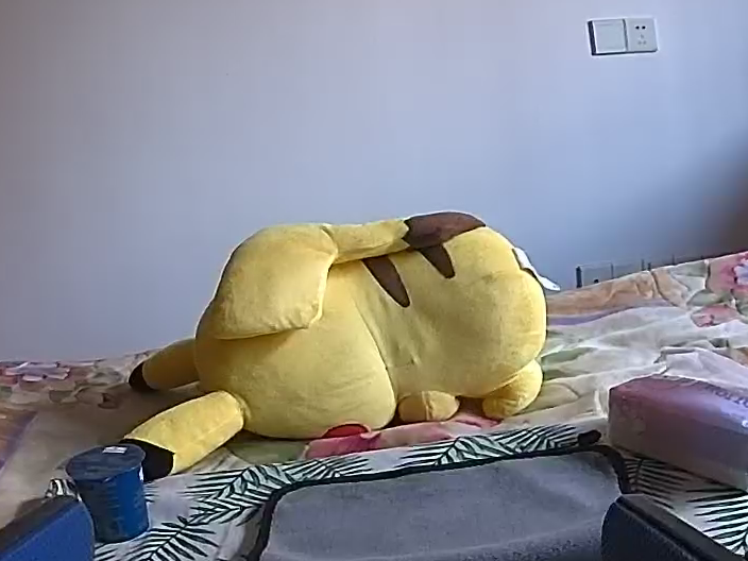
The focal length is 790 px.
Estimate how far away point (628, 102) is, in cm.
181.1
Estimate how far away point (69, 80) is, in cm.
177.4
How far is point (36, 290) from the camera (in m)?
1.915
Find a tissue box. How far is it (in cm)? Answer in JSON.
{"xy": [708, 429], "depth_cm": 60.6}
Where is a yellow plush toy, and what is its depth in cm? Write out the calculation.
Position in the image: (368, 328)
Edges: (311, 225), (345, 424)
Apparent size = sqrt((345 - 311)**2 + (424 - 225)**2) = 202 px
Real size ~ 22.0 cm
Distance from the camera = focal length * real size / apparent size = 790 * 22.0 / 202 = 86.0 cm
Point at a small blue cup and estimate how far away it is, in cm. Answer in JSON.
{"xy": [109, 488], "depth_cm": 62.1}
